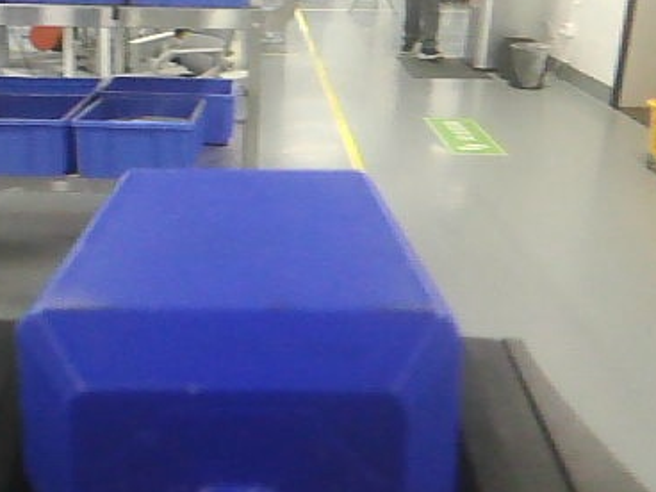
<question>Please report the distance between the lens and the shorter blue block near (239, 346).</question>
<answer>0.08 m</answer>
<question>The surface at (412, 460) — depth?</question>
<answer>0.08 m</answer>
<question>Give me the depth of the surface at (191, 125).</question>
<answer>2.34 m</answer>
<question>Estimate how far from the lens the surface at (615, 261) is.</question>
<answer>3.04 m</answer>
<question>The surface at (623, 259) is less than 2 m from camera, true? Answer yes or no.</question>
<answer>No</answer>
